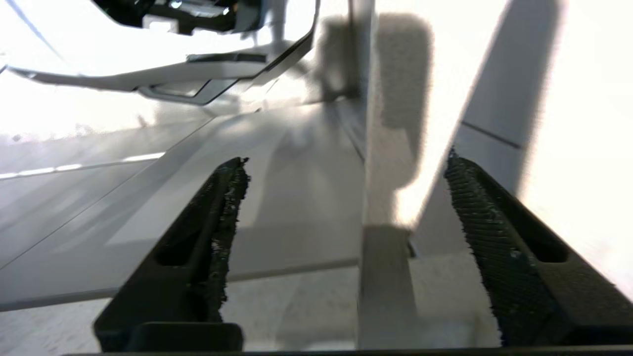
(1) What is the distance between the camera and the spot at 279,39 in cm?
Solution: 61.3
(2) For this image, is the spot at 269,57 less than 30cm away from the camera? True or false?
Solution: false
(3) What is the depth value of the spot at 191,53 in cm?
Solution: 63.3
